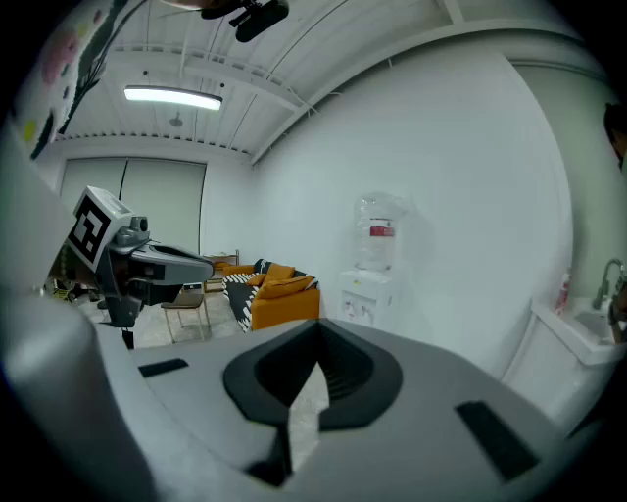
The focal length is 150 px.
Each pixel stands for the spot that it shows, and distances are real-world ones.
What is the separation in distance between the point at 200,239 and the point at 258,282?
1678 millimetres

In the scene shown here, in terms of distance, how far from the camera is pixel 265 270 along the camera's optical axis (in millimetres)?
2224

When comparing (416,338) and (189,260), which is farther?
(416,338)

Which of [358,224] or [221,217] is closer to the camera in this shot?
[358,224]

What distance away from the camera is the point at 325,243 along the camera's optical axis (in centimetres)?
140.4

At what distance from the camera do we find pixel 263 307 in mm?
1054

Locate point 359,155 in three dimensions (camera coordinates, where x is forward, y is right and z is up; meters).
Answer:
(1.109, 0.339, 0.784)

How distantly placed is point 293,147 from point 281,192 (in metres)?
0.682

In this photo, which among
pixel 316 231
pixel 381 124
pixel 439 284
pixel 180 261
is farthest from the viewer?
pixel 316 231

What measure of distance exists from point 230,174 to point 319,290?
304.2 cm

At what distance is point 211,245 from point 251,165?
1996mm

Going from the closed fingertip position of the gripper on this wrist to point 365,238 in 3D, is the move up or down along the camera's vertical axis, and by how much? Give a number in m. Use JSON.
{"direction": "up", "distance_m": 0.107}

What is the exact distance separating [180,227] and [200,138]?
179.0cm

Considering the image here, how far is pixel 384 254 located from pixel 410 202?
0.397 meters

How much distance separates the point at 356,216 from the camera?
878 mm

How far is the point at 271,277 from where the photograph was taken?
1787 millimetres

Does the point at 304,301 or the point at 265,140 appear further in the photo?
the point at 265,140

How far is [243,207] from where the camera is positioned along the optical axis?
289.8cm

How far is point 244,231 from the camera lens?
2.911 metres

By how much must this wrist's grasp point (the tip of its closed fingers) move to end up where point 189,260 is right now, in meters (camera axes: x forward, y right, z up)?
(0.047, -0.157, 0.038)

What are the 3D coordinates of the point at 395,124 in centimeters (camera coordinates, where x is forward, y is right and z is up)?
(84.8, 57.6, 93.8)

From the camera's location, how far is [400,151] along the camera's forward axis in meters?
0.855

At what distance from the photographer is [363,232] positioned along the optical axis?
2.683ft

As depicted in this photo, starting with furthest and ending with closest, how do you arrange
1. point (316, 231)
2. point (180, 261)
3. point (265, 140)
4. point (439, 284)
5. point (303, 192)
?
point (265, 140), point (303, 192), point (316, 231), point (439, 284), point (180, 261)

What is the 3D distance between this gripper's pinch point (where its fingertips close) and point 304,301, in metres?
1.314

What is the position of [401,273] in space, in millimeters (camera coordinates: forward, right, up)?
(893, 539, -162)

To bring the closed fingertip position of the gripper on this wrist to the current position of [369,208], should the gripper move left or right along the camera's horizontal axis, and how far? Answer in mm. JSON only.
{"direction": "right", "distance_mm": 295}
